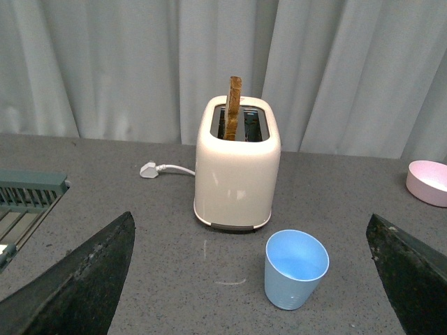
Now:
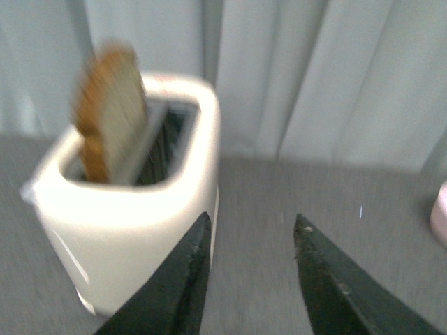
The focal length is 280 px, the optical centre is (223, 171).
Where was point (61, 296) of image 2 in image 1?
[184, 223]
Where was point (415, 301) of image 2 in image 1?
[397, 225]
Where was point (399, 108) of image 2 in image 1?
[381, 110]
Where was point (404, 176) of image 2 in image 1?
[389, 158]
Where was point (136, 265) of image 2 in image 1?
[251, 181]
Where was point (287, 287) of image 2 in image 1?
[317, 218]
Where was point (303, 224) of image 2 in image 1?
on the gripper
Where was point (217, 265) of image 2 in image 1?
[272, 208]
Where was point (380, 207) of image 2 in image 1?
[373, 179]
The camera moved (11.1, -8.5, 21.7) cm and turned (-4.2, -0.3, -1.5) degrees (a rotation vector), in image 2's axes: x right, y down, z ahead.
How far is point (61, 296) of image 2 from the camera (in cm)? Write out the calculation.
Match in image 1: (184, 223)
Lens distortion: small
Corrected for the turn = (184, 223) rotated by (4.2, 0.3, 1.5) degrees = (185, 201)
Disparity in x = 185 - 61 = 124 px
Pixels from centre = 185 - 223 = -38 px
Depth = (focal length · move right - pixels from centre · move ahead) / disparity = (280 · 11.1 - (-38) · 21.7) / 124 = (3108 - (-824.6)) / 124 = 3932.6 / 124 = 31.7 cm
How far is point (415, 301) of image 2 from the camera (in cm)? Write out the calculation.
Match in image 1: (397, 225)
Lens distortion: small
Corrected for the turn = (397, 225) rotated by (4.2, 0.3, 1.5) degrees = (396, 209)
Disparity in y = 209 - 301 = -92 px
Pixels from centre = 209 - 171 = 38 px
Depth = (focal length · move down - pixels from centre · move ahead) / disparity = (280 · (-8.5) - 38 · 21.7) / (-92) = (-2380 - 824.6) / (-92) = -3204.6 / (-92) = 34.8 cm
